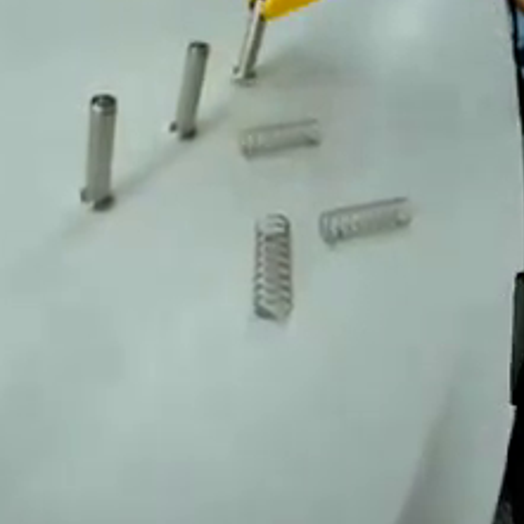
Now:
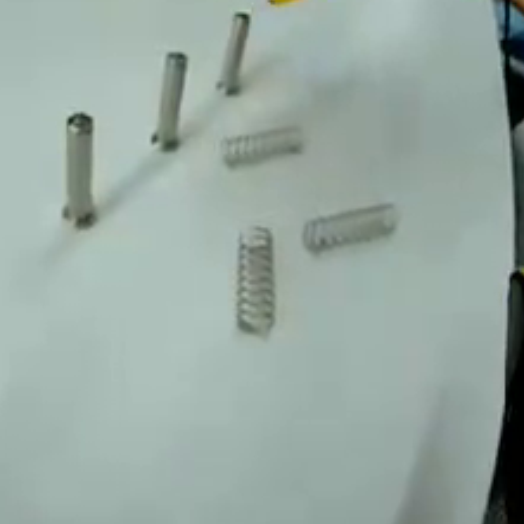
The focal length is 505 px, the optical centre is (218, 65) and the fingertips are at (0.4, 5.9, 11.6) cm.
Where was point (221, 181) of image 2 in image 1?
[238, 170]
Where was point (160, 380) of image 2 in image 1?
[173, 366]
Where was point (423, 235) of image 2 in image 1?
[436, 230]
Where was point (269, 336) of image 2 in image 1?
[286, 324]
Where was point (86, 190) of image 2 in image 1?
[106, 173]
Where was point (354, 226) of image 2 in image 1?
[369, 218]
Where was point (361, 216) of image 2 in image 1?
[377, 209]
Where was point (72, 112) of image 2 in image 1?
[96, 93]
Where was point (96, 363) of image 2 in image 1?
[108, 348]
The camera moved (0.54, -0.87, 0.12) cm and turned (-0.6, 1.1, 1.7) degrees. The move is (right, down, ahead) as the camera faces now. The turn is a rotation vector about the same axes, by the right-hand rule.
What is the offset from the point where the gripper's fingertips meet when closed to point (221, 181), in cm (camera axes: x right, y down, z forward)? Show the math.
In image 1: (238, 170)
Lens distortion: small
Corrected for the turn = (238, 170) rotated by (0.6, -1.1, -1.7) degrees = (231, 164)
Parallax in y = 164 - 181 = -17 px
Pixels from centre = 164 - 65 = 99 px
Depth = (focal length · move down - pixels from centre · move ahead) / parallax = (505 · (-0.87) - 99 · 0.12) / (-17) = (-439.35 - 11.88) / (-17) = -451.23 / (-17) = 26.5 cm
Right of the camera = (x - centre x) · depth / focal length = (221 - 218) · 26.5 / 505 = 0.2 cm
Down from the camera = (y - centre y) · depth / focal length = (181 - 65) · 26.5 / 505 = 6.1 cm
Offset = (right, down, depth) - fingertips = (0.2, 6.1, 26.5) - (0.4, 5.9, 11.6) = (-0.2, 0.2, 14.9) cm
Is that point where the fingertips would close? no
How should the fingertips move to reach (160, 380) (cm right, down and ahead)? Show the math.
In image 1: (173, 366)
Lens distortion: too large to triangulate
Estimated depth ≈ 16.3 cm
Right of the camera ≈ -2.2 cm
Down from the camera ≈ 12.0 cm
Offset = (right, down, depth) - fingertips = (-2.2, 12.0, 16.3) - (0.4, 5.9, 11.6) = (-2.6, 6.1, 4.7) cm
Is that point where the fingertips would close? no
